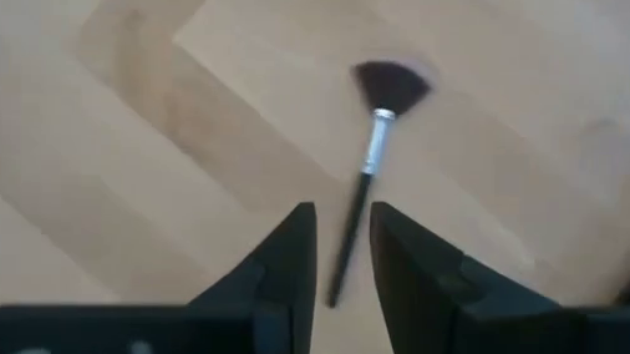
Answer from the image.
measured distance the surface at [118, 94] to the surface at [349, 4]:
153 mm
the surface at [218, 105] depth estimate:
245 mm
the surface at [85, 268] depth estimate:
239 mm
the surface at [387, 253] depth estimate:
90 mm
true distance the surface at [85, 268] to the surface at [529, 246]:
275 mm
estimated depth of the surface at [433, 212]:
257 mm
viewer distance to the surface at [529, 246]:
262 mm
the surface at [433, 212] to the surface at [387, 253] dist:
176 mm
